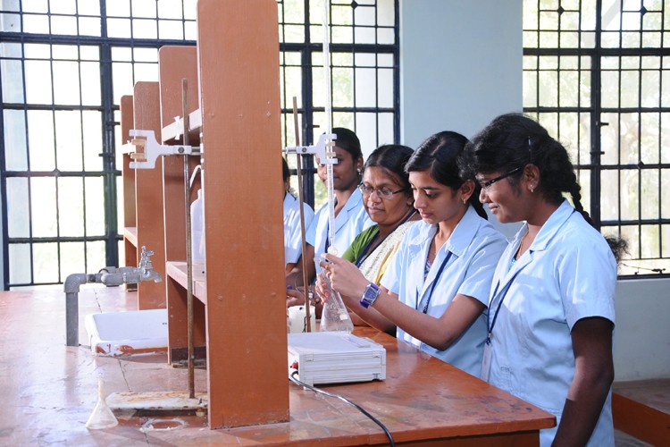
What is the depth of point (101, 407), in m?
1.35
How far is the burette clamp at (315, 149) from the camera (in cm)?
163.3
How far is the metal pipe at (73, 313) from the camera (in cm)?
204.1
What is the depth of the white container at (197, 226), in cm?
175.2
